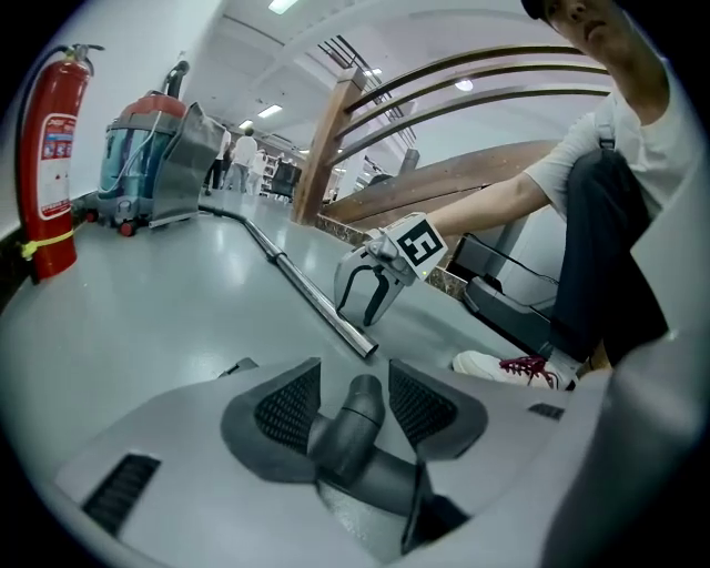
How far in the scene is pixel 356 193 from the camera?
103.9 cm

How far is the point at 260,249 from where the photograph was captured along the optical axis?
0.516 meters

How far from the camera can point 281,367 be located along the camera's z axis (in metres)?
0.078

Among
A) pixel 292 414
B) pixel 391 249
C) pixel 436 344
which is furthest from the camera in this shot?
pixel 436 344

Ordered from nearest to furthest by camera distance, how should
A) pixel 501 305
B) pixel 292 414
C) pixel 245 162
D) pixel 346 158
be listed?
pixel 292 414 → pixel 501 305 → pixel 346 158 → pixel 245 162

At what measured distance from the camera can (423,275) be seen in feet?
0.829

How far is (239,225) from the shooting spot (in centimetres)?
67.7

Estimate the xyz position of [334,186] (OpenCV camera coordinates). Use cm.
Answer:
(-53.8, -259.7, 427.6)

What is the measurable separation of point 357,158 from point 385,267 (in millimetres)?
4359

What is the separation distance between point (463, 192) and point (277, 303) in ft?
3.036

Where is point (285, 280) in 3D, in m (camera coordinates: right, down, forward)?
(-0.170, 0.000, 0.399)

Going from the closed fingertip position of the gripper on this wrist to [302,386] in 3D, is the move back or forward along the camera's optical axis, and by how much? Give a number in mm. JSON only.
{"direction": "back", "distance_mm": 38}

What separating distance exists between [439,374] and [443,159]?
262.9 centimetres

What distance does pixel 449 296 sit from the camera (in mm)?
774

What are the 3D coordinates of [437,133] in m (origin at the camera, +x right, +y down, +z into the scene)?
(1.179, -2.068, 1.754)

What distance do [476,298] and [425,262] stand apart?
1.962ft

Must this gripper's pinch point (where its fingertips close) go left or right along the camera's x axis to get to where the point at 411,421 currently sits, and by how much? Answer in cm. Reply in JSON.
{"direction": "right", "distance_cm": 1.9}

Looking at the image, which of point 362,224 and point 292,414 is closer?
point 292,414

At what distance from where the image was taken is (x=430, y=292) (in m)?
0.736

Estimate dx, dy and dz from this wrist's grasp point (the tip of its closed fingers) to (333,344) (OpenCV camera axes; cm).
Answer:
(-4.2, 5.2, 15.4)

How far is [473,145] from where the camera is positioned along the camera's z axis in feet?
4.945

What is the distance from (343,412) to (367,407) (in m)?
0.022

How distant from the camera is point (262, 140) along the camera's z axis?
3.980 metres

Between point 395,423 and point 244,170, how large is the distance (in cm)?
418.2

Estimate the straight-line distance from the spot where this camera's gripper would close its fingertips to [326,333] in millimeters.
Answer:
186

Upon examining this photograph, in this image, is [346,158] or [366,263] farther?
[346,158]
